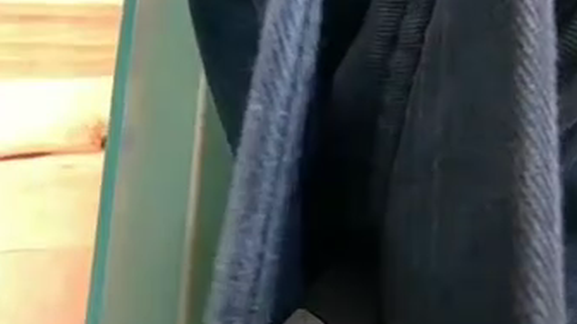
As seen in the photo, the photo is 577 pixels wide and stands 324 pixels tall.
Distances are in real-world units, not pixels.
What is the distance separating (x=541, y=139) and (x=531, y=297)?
0.68 inches

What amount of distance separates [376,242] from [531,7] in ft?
0.145

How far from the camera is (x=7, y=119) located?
158 mm

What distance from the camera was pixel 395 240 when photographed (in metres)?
0.079

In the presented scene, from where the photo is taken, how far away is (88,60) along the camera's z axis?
0.162m

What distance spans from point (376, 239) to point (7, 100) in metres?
0.116

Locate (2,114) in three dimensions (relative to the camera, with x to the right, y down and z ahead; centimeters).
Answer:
(-7.6, -1.3, 15.8)

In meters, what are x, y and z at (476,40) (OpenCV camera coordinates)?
(0.023, -0.015, 0.066)

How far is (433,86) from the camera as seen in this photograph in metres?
0.072

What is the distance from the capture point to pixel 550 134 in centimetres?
5.9

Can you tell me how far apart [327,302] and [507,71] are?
3.8 cm

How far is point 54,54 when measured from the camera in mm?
162

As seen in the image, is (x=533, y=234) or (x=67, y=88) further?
(x=67, y=88)

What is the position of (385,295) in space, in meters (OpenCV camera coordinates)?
(0.014, 0.019, 0.077)

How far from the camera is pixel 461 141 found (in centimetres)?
6.6

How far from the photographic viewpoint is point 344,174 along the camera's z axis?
0.094 m

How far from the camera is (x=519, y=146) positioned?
0.059 meters

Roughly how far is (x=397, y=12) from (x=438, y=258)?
0.038 metres
